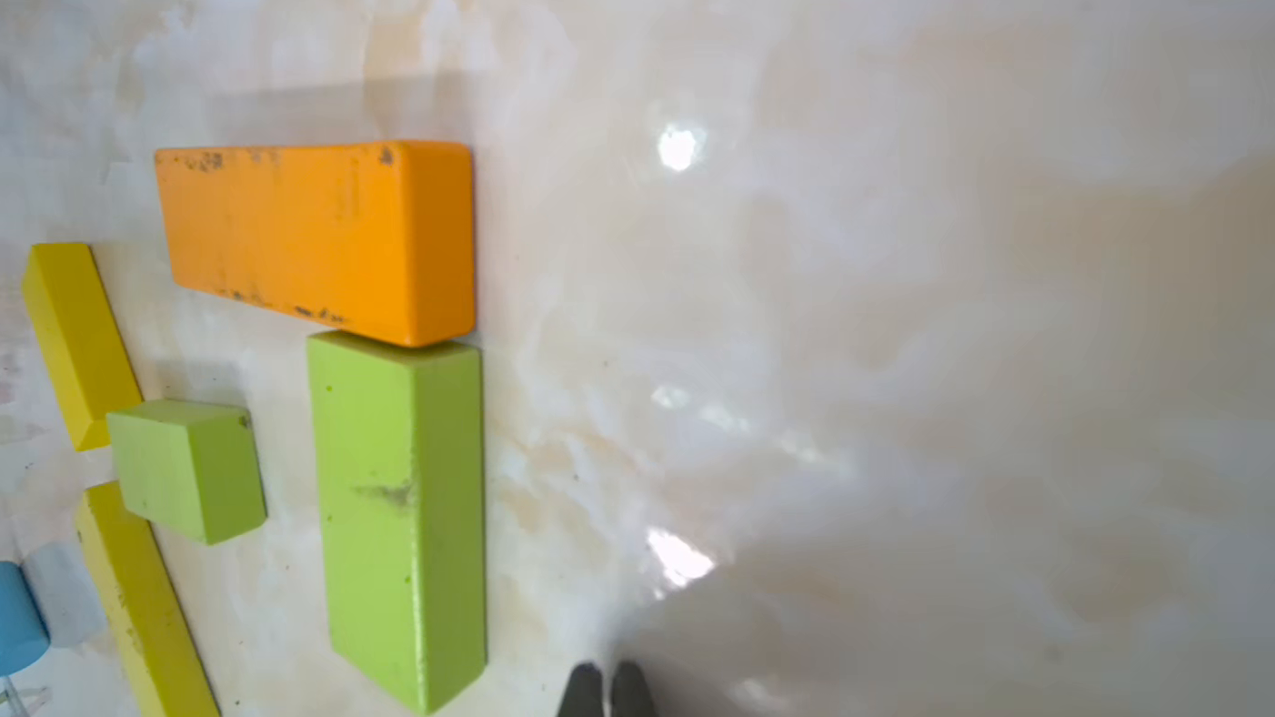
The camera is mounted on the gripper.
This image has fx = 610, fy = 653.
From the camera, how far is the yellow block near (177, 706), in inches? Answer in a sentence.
Along the camera's viewing axis, the yellow block near (177, 706) is 8.1 in out.
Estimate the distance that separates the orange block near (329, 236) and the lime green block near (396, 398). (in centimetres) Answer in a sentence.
The distance of the orange block near (329, 236) from the lime green block near (396, 398) is about 2.7 cm.
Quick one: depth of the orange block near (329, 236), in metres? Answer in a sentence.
The depth of the orange block near (329, 236) is 0.097 m.
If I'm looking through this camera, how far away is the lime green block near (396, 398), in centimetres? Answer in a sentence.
The estimated depth of the lime green block near (396, 398) from the camera is 9.3 cm.
